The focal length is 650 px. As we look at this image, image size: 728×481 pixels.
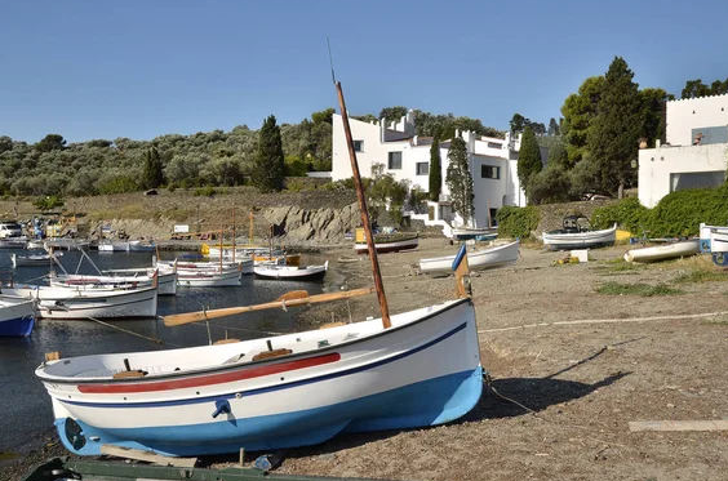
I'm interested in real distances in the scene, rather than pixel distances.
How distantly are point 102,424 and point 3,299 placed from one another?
18079 mm

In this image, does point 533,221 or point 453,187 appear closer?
point 533,221

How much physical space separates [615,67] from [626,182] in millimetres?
8671

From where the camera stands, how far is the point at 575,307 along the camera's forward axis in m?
17.4

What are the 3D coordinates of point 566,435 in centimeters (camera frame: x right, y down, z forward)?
(249, 241, 801)

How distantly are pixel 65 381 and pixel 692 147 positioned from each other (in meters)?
34.6

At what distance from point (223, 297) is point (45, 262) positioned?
2542cm

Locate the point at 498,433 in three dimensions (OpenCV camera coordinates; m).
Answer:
(1.74, 2.51, 8.38)

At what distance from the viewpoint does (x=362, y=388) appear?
8516 mm

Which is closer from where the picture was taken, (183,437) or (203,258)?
(183,437)

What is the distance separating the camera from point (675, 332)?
12.8m

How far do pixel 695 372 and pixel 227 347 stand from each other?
731 centimetres

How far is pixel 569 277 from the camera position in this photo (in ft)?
77.9

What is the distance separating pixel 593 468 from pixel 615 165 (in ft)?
148

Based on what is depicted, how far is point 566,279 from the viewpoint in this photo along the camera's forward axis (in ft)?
77.2

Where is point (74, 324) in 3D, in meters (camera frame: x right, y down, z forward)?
(-11.14, 3.22, 24.68)

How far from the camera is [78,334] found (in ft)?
74.6

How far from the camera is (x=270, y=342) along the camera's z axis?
10232mm

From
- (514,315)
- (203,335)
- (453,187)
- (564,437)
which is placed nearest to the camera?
(564,437)

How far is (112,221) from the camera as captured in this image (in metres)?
77.1

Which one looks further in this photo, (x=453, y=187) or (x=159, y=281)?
(x=453, y=187)

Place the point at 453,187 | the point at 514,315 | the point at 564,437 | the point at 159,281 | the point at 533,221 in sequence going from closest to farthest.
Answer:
the point at 564,437, the point at 514,315, the point at 159,281, the point at 533,221, the point at 453,187

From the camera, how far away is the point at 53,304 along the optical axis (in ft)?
82.2
